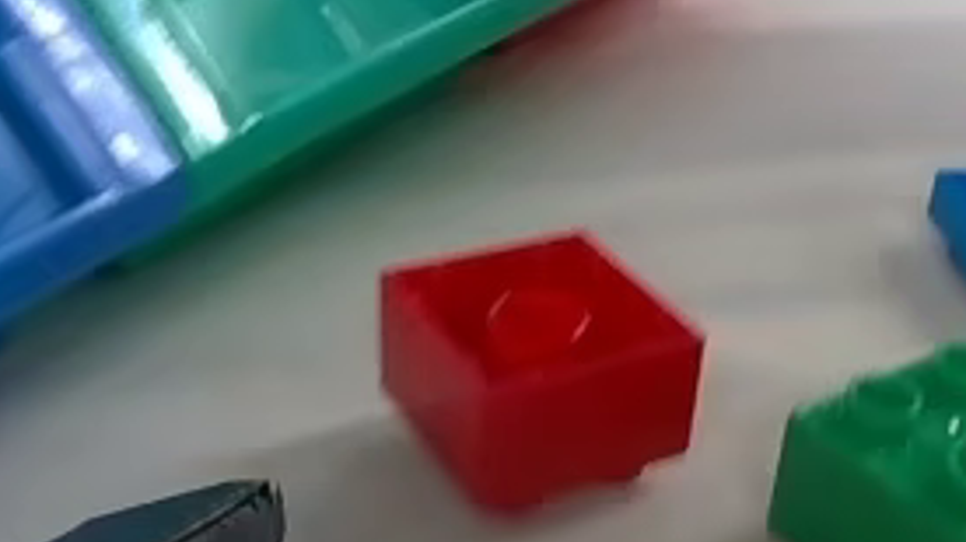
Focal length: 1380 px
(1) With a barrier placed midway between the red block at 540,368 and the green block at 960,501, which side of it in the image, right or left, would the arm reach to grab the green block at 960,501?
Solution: Right.
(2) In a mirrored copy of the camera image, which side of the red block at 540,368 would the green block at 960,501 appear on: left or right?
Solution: Left.
